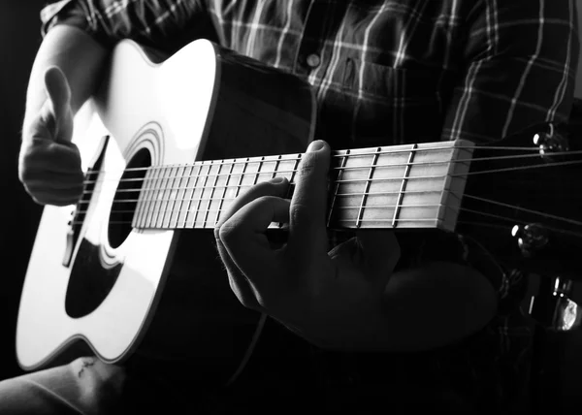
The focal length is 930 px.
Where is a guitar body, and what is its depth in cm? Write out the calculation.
Pixel: (133, 261)
Opposite edges: (54, 363), (226, 51)
Apparent size = √((226 − 54)² + (363 − 51)²) = 356 px
Real size ≈ 32.2 cm
Distance = focal length × real size ÷ apparent size = 930 × 32.2 ÷ 356 = 84.1 cm
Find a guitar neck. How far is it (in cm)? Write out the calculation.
Pixel: (350, 187)
Opposite edges: (138, 199), (464, 181)
Apparent size = √((464 − 138)² + (199 − 181)²) = 326 px
Real size ≈ 21.5 cm
Distance = focal length × real size ÷ apparent size = 930 × 21.5 ÷ 326 = 61.3 cm
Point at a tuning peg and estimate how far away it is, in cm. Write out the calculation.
Pixel: (551, 142)
Opposite edges: (533, 140), (568, 144)
Apparent size = √((568 − 533)² + (144 − 140)²) = 35 px
Real size ≈ 2.1 cm
Distance = focal length × real size ÷ apparent size = 930 × 2.1 ÷ 35 = 55.8 cm
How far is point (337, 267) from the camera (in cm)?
66.6
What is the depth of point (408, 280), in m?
0.76
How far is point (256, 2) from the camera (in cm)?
92.9
